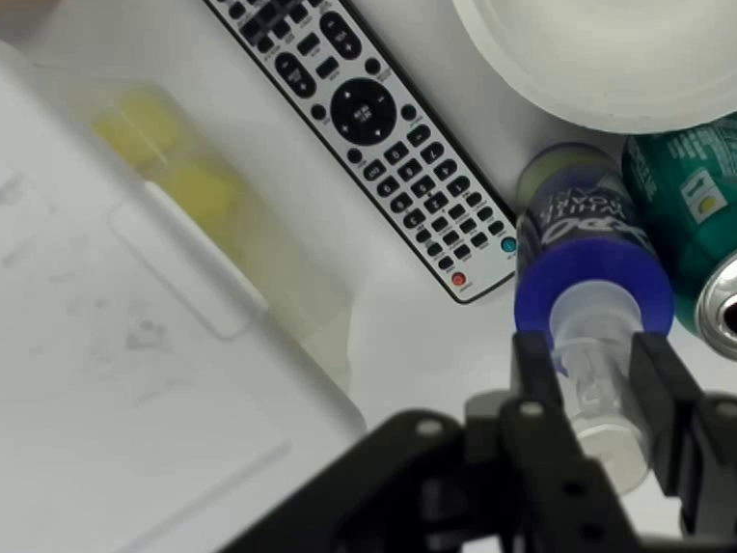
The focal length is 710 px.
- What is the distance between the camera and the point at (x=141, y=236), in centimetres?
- roughly 25.2 centimetres
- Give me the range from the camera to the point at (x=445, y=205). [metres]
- roughly 0.328 metres
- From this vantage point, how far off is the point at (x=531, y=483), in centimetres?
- roughly 9.5 centimetres
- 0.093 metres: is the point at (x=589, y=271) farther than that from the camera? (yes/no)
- yes
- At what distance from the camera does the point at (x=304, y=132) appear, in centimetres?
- roughly 35.1 centimetres
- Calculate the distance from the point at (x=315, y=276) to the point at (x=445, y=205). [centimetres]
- roughly 8.6 centimetres
